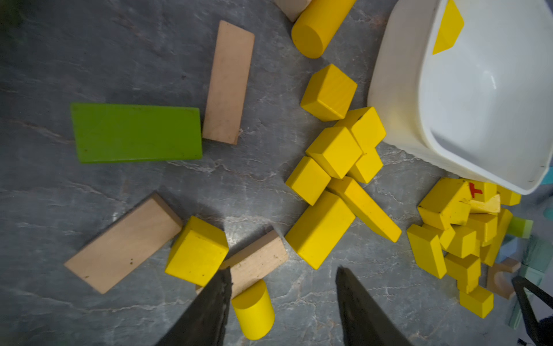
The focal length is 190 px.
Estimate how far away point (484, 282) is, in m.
0.354
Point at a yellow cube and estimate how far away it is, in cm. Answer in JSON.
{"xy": [196, 251], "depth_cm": 12.8}
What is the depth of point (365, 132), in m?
0.168
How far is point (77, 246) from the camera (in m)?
0.129
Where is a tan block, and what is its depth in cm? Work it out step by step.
Location: (257, 257)
Edges: (244, 248), (263, 276)
Apparent size = sqrt((263 - 244)^2 + (276 - 248)^2) = 34 px
True size ≈ 2.8 cm
Depth = focal length * true size / apparent size = 190 * 2.8 / 34 = 15.6 cm
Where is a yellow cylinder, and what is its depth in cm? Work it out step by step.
Location: (254, 312)
Edges: (237, 318), (272, 304)
Apparent size = sqrt((272 - 237)^2 + (318 - 304)^2) = 38 px
True size ≈ 2.9 cm
Depth = focal length * true size / apparent size = 190 * 2.9 / 38 = 14.5 cm
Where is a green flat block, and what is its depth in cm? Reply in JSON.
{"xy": [136, 133], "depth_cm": 10.8}
